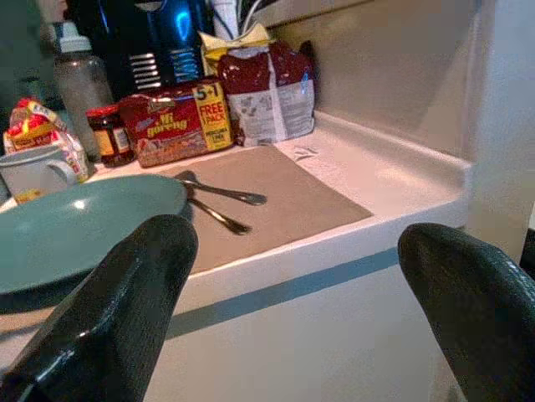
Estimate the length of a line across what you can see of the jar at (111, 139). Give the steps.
Actual span ≈ 10.7 cm
Edges: (100, 107), (121, 165)
Span in the image = sqrt((121 - 100)^2 + (165 - 107)^2) = 62 px
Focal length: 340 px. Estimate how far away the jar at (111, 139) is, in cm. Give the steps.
Depth = focal length * actual span / span in the image = 340 * 10.7 / 62 = 58.7 cm
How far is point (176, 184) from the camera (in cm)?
41.3
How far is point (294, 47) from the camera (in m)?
0.680
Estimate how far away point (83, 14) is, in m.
0.659
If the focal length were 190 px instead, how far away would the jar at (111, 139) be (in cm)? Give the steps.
Depth = focal length * actual span / span in the image = 190 * 10.7 / 62 = 32.8 cm
